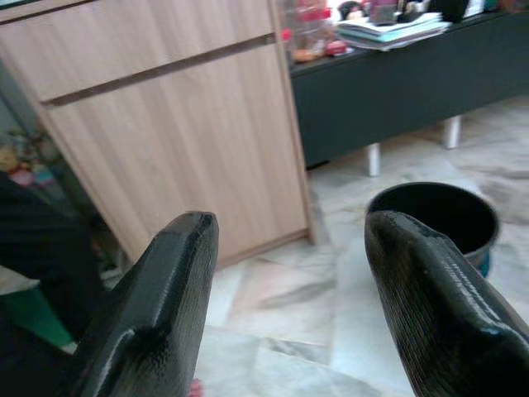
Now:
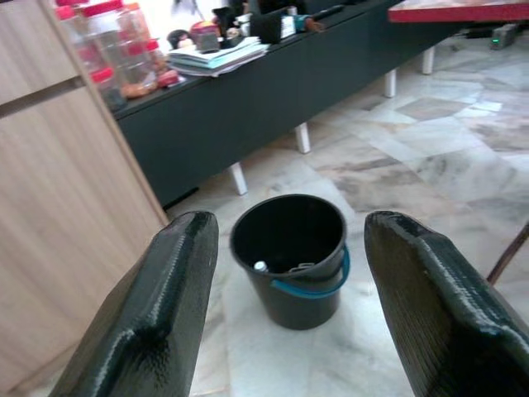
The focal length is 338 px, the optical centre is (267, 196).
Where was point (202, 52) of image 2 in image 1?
[376, 24]
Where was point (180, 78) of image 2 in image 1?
[348, 49]
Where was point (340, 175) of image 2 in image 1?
[488, 179]
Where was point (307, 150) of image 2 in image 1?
[452, 146]
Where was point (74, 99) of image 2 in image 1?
[263, 54]
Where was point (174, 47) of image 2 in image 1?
[344, 18]
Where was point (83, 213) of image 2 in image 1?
[242, 156]
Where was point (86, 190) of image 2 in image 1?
[250, 137]
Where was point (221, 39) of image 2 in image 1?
[398, 12]
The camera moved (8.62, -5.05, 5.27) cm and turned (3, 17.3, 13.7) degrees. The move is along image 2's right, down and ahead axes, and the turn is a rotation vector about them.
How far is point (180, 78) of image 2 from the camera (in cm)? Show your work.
Same point in image 1: (348, 49)
Lens distortion: small
Without the rotation = (348, 49) rotated by (-3, -17.3, -13.7) degrees = (211, 69)
Shift in x = 211 - 180 = 31 px
Pixels from centre = 211 - 267 = -56 px
Depth = (focal length · move right - pixels from centre · move ahead) / shift = (338 · 8.62 - (-56) · 5.27) / 31 = (2913.56 - (-295.12)) / 31 = 3208.68 / 31 = 103.5 cm
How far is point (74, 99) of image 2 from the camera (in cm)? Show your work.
Same point in image 1: (263, 54)
Lens distortion: small
Without the rotation = (263, 54) rotated by (-3, -17.3, -13.7) degrees = (126, 84)
Shift in x = 126 - 74 = 52 px
Pixels from centre = 126 - 267 = -141 px
Depth = (focal length · move right - pixels from centre · move ahead) / shift = (338 · 8.62 - (-141) · 5.27) / 52 = (2913.56 - (-743.07)) / 52 = 3656.63 / 52 = 70.3 cm
